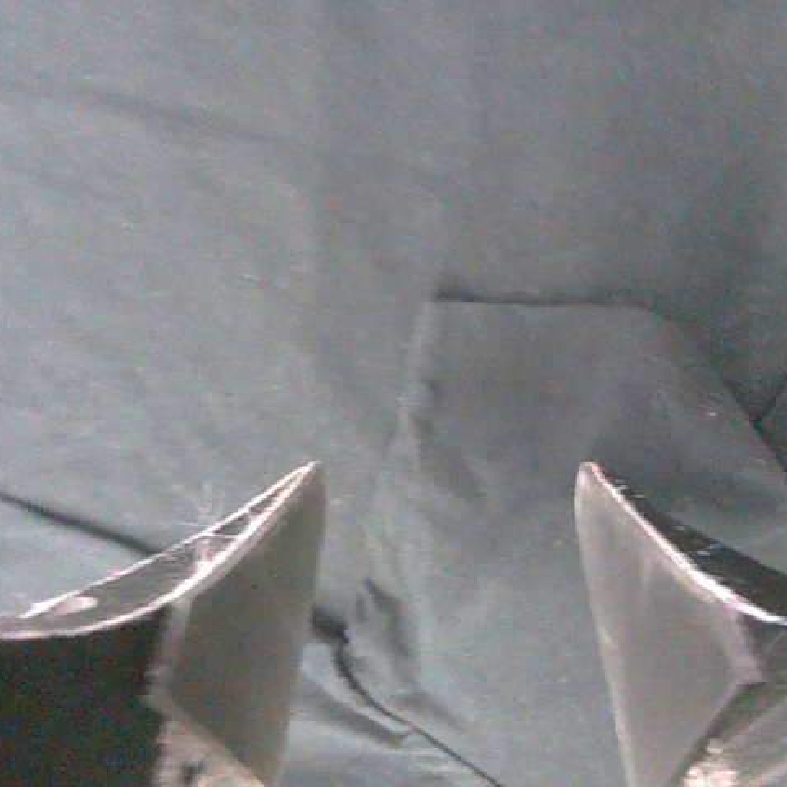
> does the black cloth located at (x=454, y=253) fall within 5 centimetres of gripper tips
no
